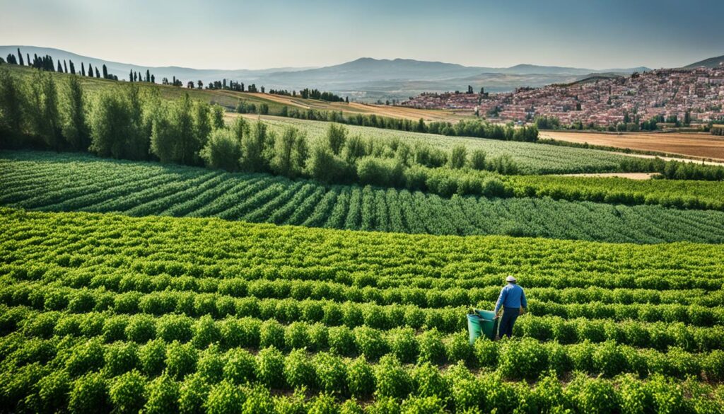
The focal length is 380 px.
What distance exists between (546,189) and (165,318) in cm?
4523

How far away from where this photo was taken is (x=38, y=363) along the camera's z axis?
12.1m

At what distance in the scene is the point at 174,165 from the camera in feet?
169

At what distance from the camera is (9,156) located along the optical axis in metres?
48.6

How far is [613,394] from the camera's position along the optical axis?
11.2 metres

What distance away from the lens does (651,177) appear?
65.2 metres

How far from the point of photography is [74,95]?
56562 mm

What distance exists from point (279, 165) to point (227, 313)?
37566mm

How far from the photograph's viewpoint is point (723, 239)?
3528 centimetres

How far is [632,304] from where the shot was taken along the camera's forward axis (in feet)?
58.1

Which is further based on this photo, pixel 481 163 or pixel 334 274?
pixel 481 163

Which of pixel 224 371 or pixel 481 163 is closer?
pixel 224 371

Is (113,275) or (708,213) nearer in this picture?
(113,275)

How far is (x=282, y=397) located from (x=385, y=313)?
20.4 feet

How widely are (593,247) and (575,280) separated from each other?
8.83 m

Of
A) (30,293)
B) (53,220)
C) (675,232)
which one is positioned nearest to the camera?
(30,293)

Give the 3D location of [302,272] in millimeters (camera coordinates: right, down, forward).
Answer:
(-3093, 3408, 20109)

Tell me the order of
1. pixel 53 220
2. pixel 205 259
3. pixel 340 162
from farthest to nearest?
pixel 340 162, pixel 53 220, pixel 205 259

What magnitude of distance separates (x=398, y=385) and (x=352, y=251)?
40.7 feet

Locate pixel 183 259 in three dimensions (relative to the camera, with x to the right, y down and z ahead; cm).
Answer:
(-1001, 293, 2152)

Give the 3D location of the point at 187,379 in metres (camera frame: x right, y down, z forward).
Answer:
(-5.26, 5.21, 11.59)

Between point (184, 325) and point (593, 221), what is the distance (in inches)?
1504

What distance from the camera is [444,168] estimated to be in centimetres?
5741
